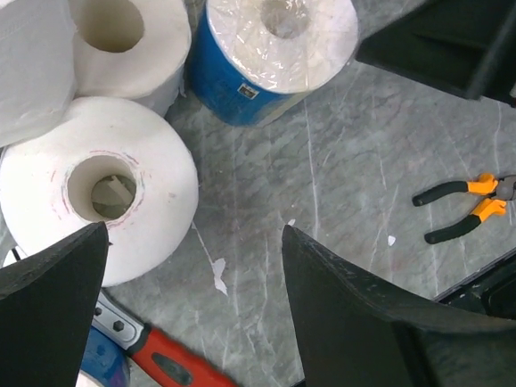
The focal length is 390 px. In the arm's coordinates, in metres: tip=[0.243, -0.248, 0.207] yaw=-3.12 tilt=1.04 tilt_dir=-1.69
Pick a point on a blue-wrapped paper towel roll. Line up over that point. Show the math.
Blue-wrapped paper towel roll: pixel (277, 27)
Going straight down, the gripper lands at: (169, 236)
Error right in the image ~ 0.071 m
Error up in the image ~ 0.141 m
Image right, in the arm's axes = (cos(yaw), sin(yaw)) = (cos(-3.12), sin(-3.12)) = (-1.000, -0.022)
Image up, in the arm's axes = (-sin(yaw), cos(yaw)) = (0.022, -1.000)
Move = error right * image right + error up * image up = 0.071 * (-1.000, -0.022) + 0.141 * (0.022, -1.000) = (-0.068, -0.143) m
New position = tip + move = (0.243, -0.248) + (-0.068, -0.143) = (0.175, -0.391) m
Length of the move = sqrt((-0.068)**2 + (-0.143)**2) = 0.158 m
Already lined up (within 0.02 m)? 0.158 >= 0.02, so no
